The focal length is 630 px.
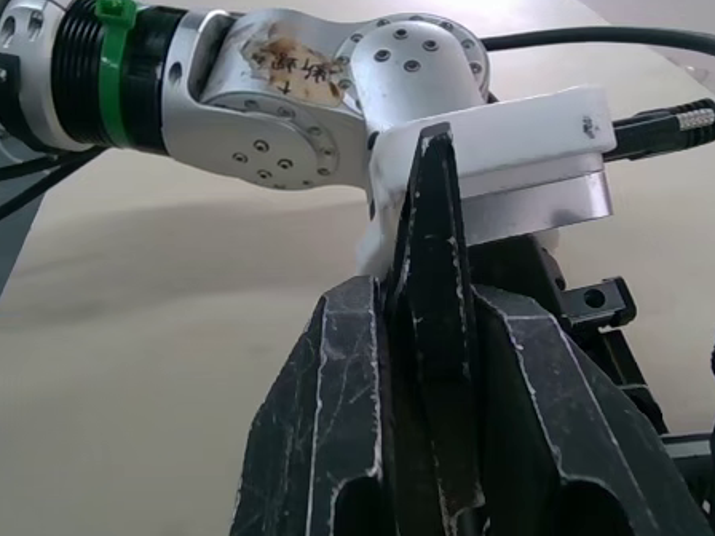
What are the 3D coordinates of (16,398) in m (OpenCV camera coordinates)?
(-0.125, 0.047, 0.235)

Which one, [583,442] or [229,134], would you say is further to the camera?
[229,134]

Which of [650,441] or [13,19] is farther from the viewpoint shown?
[13,19]

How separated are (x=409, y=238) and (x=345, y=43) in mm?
151

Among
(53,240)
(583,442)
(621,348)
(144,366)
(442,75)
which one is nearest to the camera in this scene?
(583,442)

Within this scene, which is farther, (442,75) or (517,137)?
(442,75)

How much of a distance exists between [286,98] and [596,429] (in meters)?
0.168

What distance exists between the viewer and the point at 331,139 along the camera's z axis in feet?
0.702

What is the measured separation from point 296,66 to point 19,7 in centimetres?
9.8

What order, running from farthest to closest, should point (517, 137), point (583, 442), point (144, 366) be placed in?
point (144, 366) → point (517, 137) → point (583, 442)

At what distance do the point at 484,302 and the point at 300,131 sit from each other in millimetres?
143

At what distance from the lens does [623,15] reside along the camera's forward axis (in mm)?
469

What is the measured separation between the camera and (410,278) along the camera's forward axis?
80 millimetres

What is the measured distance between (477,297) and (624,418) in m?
0.028

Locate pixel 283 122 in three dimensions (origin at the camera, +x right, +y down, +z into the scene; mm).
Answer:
(-25, -50, 210)

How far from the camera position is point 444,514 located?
0.279 feet

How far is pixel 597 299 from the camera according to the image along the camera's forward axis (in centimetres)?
14.7

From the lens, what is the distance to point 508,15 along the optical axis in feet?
1.613

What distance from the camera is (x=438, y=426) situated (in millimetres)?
81

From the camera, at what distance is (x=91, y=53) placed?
21.5 centimetres

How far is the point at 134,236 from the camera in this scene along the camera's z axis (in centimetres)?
30.5

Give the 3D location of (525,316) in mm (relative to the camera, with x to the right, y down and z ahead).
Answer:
(21, 6, 79)
